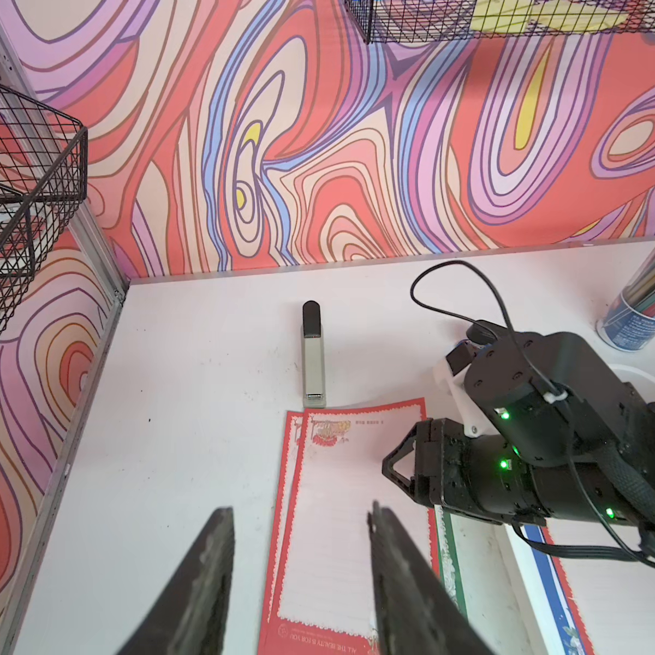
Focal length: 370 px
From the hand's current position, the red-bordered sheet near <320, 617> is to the right.
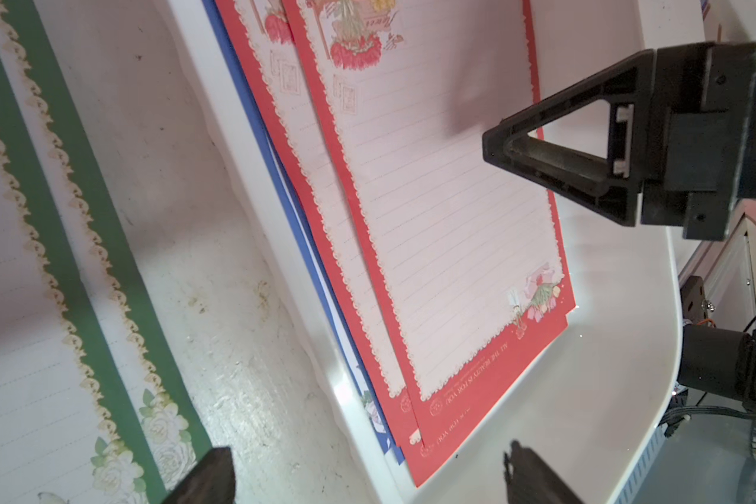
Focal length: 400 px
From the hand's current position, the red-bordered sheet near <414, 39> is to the right.
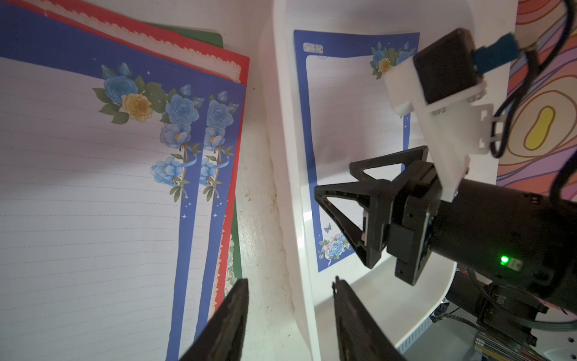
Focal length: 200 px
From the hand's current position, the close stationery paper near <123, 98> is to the left.
